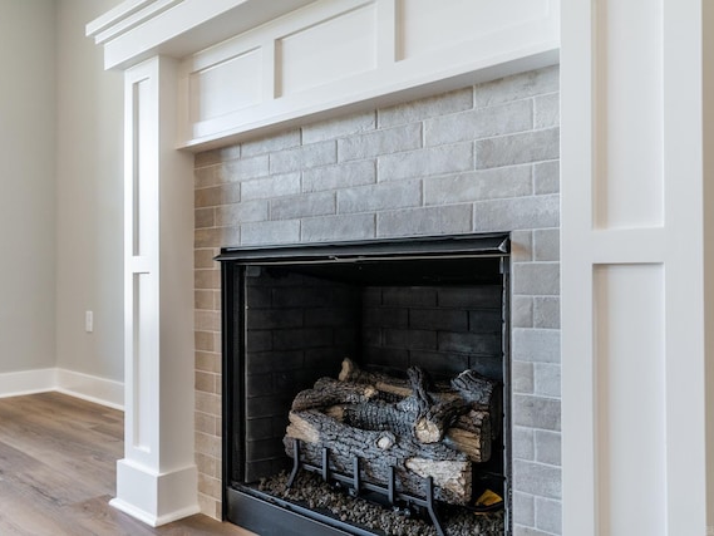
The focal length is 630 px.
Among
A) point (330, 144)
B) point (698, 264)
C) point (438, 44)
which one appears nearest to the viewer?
point (698, 264)

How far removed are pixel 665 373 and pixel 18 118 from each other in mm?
3915

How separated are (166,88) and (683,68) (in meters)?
1.55

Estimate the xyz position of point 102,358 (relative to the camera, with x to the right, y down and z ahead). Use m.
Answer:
(-1.44, 0.51, 3.54)

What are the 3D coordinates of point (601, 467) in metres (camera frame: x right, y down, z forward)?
(0.43, 0.35, 1.10)

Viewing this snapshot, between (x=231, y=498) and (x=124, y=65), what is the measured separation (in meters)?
1.48

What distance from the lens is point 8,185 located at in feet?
12.3

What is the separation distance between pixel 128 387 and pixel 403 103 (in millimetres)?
1343

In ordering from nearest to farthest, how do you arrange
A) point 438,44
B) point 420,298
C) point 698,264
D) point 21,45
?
point 698,264 < point 438,44 < point 420,298 < point 21,45

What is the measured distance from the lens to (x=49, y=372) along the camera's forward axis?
3.89 m

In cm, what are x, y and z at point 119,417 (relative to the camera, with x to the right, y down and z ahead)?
(-122, 77, 322)

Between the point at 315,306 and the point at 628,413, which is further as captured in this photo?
the point at 315,306

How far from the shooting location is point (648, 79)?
41.7 inches

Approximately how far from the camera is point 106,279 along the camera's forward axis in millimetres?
3525

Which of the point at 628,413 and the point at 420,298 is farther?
the point at 420,298

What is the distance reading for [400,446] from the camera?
1.71 metres

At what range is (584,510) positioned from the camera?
3.62 ft

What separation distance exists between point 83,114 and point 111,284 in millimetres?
1057

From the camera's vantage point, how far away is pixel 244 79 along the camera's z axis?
1852 mm

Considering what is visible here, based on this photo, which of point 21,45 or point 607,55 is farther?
point 21,45

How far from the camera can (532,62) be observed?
1240 mm

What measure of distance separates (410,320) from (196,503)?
36.4 inches

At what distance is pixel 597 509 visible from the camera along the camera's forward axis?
1095mm
